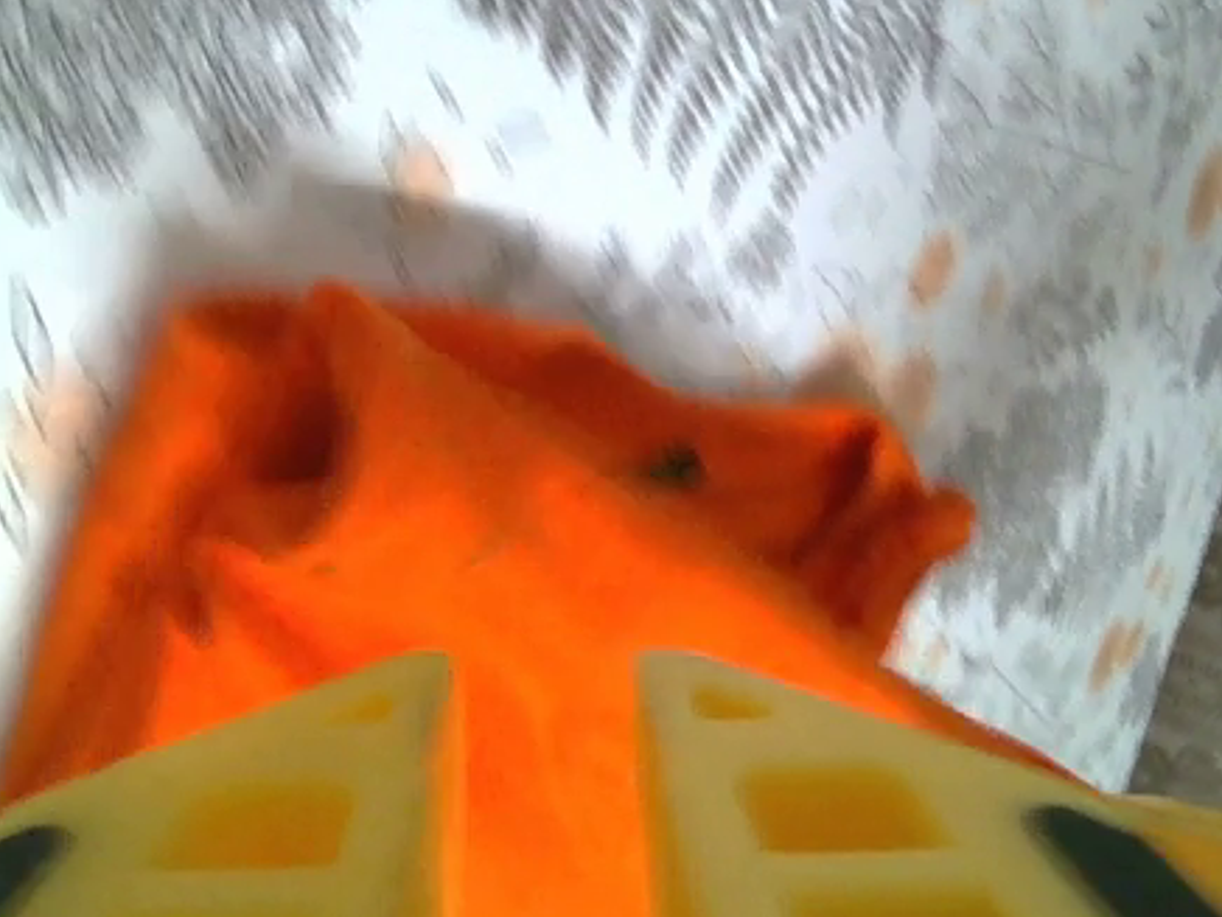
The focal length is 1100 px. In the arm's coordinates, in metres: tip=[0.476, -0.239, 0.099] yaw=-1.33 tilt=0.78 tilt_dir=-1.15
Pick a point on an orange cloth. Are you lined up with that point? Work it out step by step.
Orange cloth: pixel (343, 480)
Going straight down, the gripper lands at: (151, 436)
Error right in the image ≈ 0.018 m
Error up in the image ≈ -0.006 m
Image right, in the arm's axes = (cos(yaw), sin(yaw)) = (cos(-1.33), sin(-1.33)) = (0.238, -0.971)
Image up, in the arm's axes = (-sin(yaw), cos(yaw)) = (0.971, 0.238)
Move = error right * image right + error up * image up = 0.018 * (0.238, -0.971) + (-0.006) * (0.971, 0.238) = (-0.002, -0.019) m
Target = tip + move = (0.476, -0.239) + (-0.002, -0.019) = (0.474, -0.258) m
Distance to move = sqrt((-0.002)^2 + (-0.019)^2) = 0.019 m
Lined up (within 0.02 m)? 0.019 < 0.02, so yes
